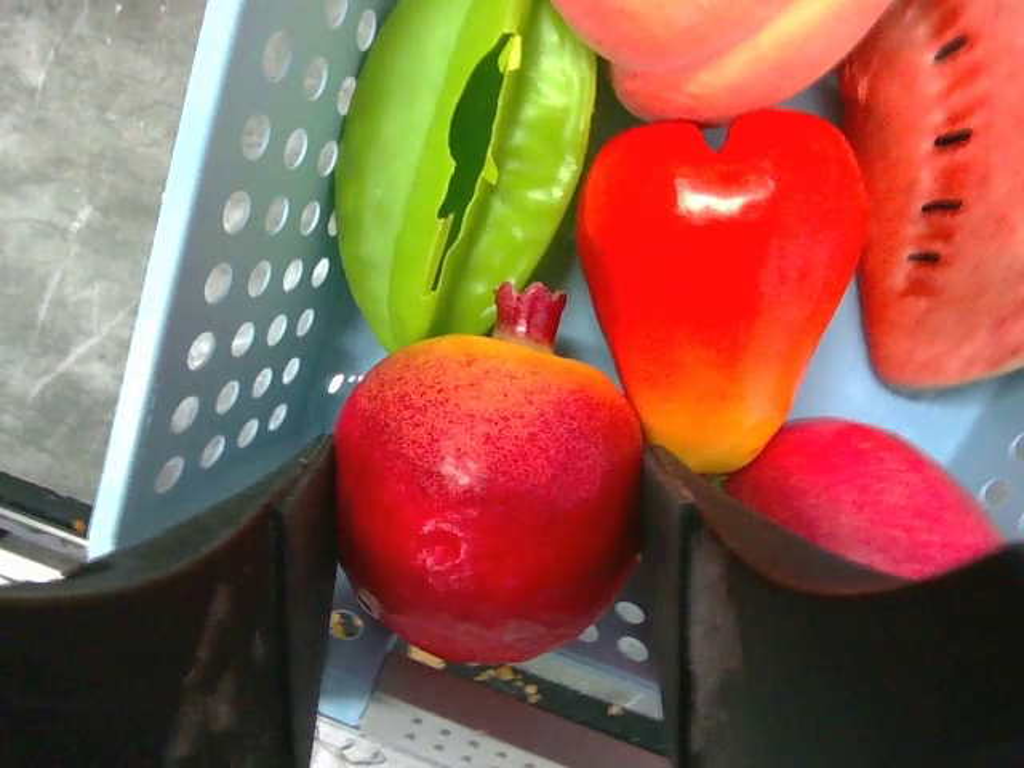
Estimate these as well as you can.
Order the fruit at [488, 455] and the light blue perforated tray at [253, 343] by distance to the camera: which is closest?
The fruit.
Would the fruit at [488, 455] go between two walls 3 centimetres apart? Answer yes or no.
No.
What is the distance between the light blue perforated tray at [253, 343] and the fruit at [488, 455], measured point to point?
About 6.9 centimetres.
